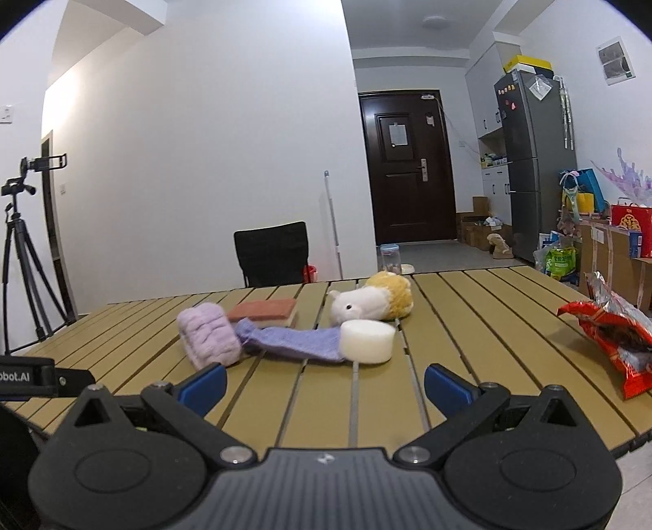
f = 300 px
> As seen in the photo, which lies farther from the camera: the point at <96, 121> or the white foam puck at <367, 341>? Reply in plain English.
Ranking the point at <96, 121> and the white foam puck at <367, 341> by depth, the farther comes out as the point at <96, 121>.
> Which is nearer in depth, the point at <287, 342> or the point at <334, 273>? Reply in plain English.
Of the point at <334, 273> and the point at <287, 342>, the one nearer the lens is the point at <287, 342>.
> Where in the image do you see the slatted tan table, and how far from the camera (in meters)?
<469, 326>, 0.37 m
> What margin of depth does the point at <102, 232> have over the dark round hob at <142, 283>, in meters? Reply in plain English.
I can't find the dark round hob in this picture.
